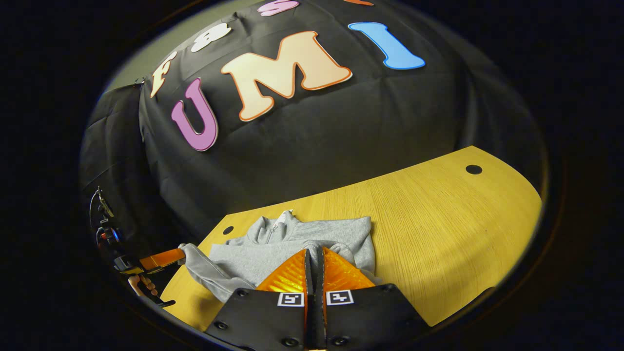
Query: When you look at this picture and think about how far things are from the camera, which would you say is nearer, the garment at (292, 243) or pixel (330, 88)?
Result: The garment at (292, 243)
